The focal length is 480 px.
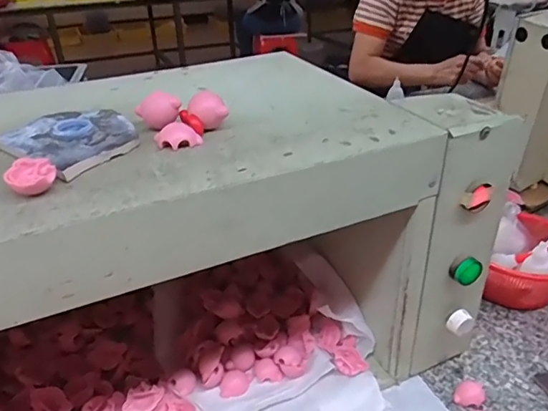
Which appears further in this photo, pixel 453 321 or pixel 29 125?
pixel 453 321

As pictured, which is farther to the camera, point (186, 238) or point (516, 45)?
point (516, 45)

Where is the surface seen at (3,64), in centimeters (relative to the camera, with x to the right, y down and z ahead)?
(-50.8, -26.5, 90.9)

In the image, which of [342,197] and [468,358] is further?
[468,358]

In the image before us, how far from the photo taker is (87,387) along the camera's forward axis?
47.7 cm

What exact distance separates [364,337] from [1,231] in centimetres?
38.1

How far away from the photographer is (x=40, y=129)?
372 mm

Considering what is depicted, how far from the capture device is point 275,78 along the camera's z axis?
50.3cm

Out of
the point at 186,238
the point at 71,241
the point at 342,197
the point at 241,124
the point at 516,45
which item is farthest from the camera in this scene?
the point at 516,45

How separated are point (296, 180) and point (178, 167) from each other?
8.1 cm

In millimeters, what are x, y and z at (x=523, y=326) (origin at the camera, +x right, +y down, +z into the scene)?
(305, 148, 592)

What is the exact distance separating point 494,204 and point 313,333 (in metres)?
0.240

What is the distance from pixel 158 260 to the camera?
0.316 metres

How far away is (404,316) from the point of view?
47.1 cm

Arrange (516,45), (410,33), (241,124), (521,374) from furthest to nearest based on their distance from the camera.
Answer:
(410,33), (516,45), (521,374), (241,124)

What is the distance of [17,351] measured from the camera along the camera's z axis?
505mm

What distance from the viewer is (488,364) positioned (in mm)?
546

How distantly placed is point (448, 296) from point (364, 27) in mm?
1063

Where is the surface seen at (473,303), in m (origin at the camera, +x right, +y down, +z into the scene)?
(0.206, 0.102, 0.500)

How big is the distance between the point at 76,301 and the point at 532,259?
51.3cm

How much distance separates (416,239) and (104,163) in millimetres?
267

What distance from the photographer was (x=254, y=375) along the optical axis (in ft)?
1.679

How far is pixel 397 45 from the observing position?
136.0cm
